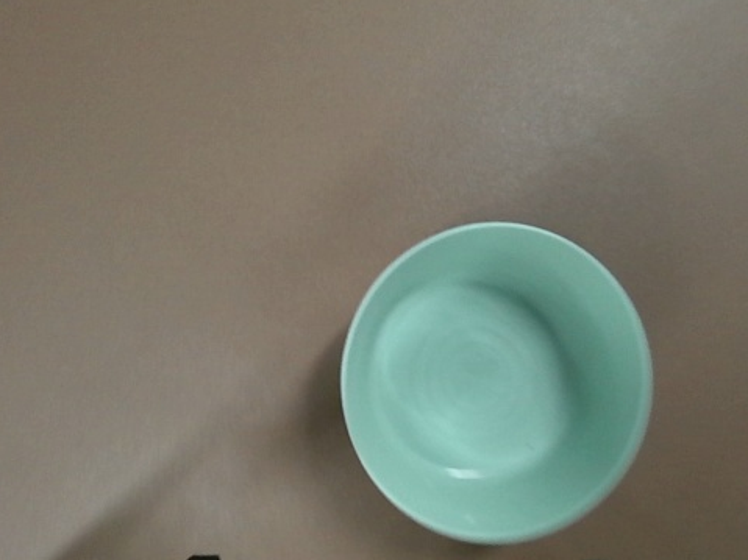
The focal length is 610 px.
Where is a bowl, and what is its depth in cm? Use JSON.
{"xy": [495, 359], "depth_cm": 27.1}
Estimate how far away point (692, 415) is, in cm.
28.9
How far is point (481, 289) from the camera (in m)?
0.27
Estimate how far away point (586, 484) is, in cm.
24.5
